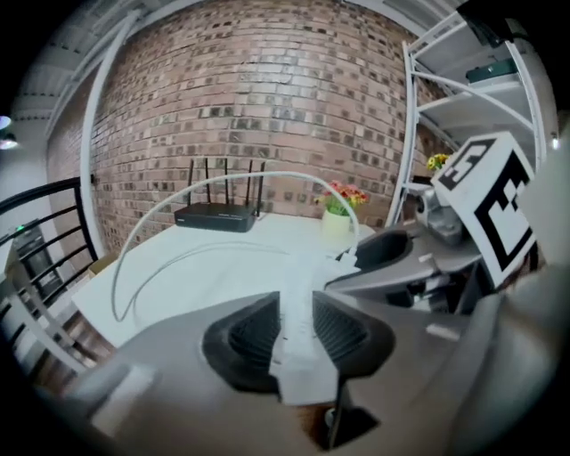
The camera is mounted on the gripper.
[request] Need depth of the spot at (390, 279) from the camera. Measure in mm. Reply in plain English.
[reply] The distance from the camera to the spot at (390, 279) is 78 mm.
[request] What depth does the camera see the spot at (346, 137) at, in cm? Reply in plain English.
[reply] Along the camera's viewing axis, the spot at (346, 137) is 50.5 cm out.
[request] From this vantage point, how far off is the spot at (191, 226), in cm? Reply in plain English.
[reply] From where the picture was taken, the spot at (191, 226) is about 36.1 cm away.
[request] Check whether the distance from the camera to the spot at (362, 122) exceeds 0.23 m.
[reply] yep
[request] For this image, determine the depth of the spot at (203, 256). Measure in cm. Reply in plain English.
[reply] From the viewpoint of this photo, the spot at (203, 256) is 25.3 cm away.
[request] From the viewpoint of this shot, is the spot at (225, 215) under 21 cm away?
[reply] nope
